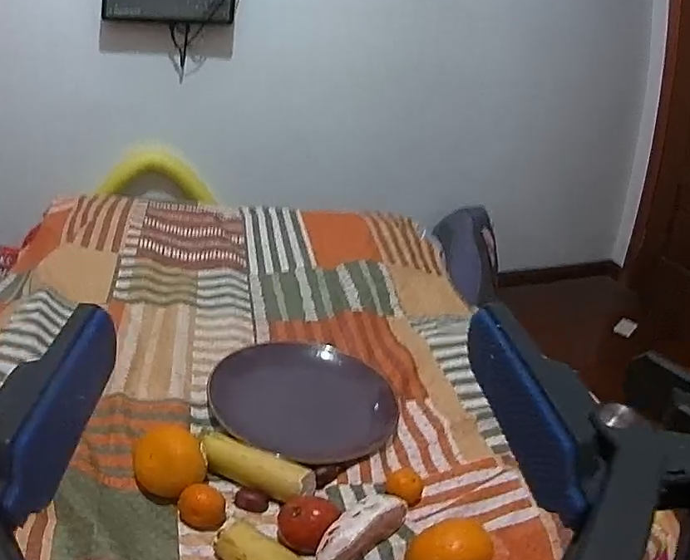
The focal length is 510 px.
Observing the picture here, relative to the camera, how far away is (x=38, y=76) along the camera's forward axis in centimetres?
126.2

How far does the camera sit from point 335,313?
27.78 inches

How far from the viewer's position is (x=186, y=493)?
36.6 cm

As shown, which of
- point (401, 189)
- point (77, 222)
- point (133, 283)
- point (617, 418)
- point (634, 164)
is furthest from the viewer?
point (634, 164)

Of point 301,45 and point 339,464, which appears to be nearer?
point 339,464

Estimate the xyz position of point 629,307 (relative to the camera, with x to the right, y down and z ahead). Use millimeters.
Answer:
(1285, 185, 2068)

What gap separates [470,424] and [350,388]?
0.138 metres

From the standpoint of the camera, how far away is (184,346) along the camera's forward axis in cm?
58.3

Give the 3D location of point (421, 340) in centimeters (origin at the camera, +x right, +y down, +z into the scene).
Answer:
(10.1, 8.2, 67.6)

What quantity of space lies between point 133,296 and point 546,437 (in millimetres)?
649

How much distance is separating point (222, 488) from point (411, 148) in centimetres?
152.0

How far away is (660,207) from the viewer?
2.011 meters

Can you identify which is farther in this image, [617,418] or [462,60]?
[462,60]

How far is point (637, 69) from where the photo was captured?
75.73 inches

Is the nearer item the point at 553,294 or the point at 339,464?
the point at 339,464

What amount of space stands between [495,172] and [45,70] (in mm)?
1648

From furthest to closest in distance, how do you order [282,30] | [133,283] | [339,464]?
1. [282,30]
2. [133,283]
3. [339,464]

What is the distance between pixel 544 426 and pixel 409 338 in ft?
1.948

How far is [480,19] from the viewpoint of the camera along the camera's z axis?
1.603 meters

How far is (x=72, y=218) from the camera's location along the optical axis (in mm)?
778

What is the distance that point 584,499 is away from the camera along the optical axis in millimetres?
77

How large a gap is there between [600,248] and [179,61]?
206.4 cm

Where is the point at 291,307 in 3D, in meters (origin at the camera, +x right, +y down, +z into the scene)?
(-0.074, 0.038, 0.715)
